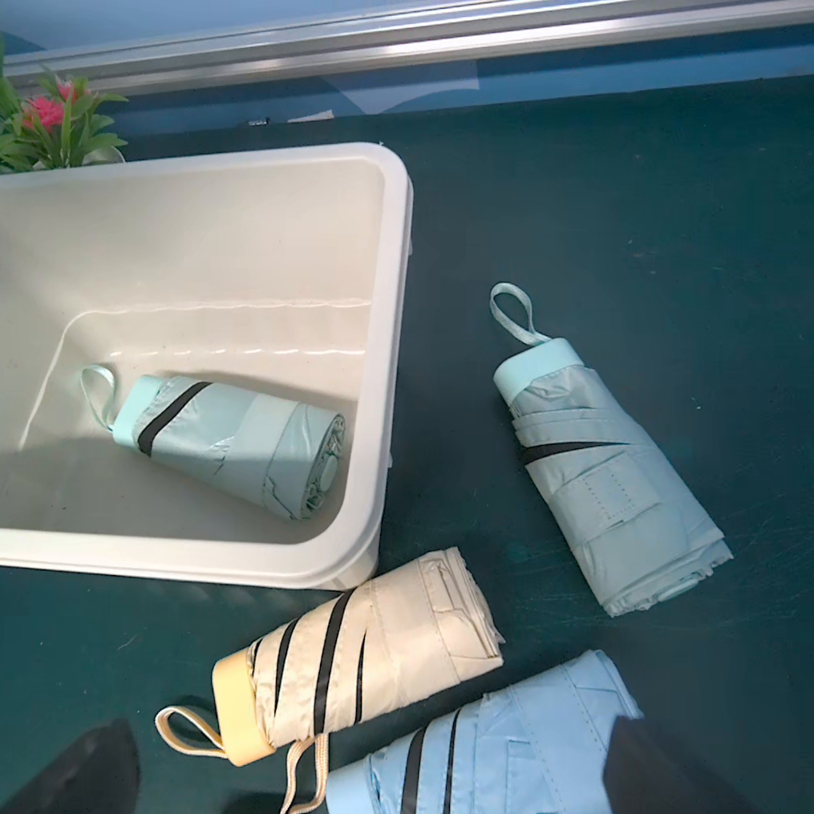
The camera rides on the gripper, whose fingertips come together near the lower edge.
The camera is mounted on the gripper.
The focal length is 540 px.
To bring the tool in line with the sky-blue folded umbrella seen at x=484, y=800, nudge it right.
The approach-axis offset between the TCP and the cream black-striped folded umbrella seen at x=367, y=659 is 0.15 metres.
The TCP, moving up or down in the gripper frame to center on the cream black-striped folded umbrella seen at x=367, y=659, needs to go 0.13 metres down.
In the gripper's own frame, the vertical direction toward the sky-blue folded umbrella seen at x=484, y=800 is down.
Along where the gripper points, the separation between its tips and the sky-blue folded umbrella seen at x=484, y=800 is 0.10 metres.
